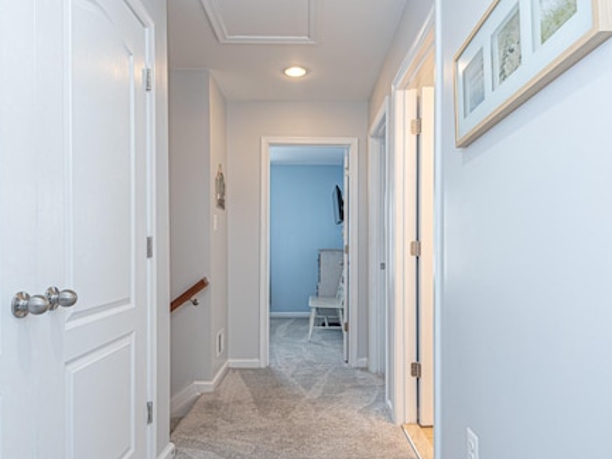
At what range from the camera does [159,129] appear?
217 cm

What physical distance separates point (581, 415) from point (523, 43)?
2.58ft

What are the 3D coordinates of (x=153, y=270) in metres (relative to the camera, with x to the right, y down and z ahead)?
(-0.64, 0.17, 2.03)

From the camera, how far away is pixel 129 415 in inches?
70.6

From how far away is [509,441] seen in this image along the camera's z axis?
119cm

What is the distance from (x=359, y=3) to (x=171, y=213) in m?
1.90

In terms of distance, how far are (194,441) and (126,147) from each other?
1.57 m

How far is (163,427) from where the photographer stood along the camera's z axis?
7.20ft

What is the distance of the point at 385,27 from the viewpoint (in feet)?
9.29

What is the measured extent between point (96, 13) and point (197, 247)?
2.12 m

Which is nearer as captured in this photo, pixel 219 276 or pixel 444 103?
pixel 444 103

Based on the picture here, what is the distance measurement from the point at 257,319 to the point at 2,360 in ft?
10.3

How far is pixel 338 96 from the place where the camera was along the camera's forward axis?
4.11 m

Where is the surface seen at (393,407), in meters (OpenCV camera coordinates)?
(0.51, 1.04, 2.77)

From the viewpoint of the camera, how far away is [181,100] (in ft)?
11.7

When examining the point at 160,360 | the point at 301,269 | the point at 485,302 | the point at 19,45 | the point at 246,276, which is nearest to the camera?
the point at 19,45

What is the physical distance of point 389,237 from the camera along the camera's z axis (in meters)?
3.00

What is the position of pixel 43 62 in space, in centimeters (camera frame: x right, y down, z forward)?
(-66, -42, 126)

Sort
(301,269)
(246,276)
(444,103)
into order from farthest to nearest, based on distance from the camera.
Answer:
(301,269)
(246,276)
(444,103)

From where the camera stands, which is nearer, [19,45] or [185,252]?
[19,45]

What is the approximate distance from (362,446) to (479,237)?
148cm

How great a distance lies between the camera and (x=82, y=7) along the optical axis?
1497 millimetres
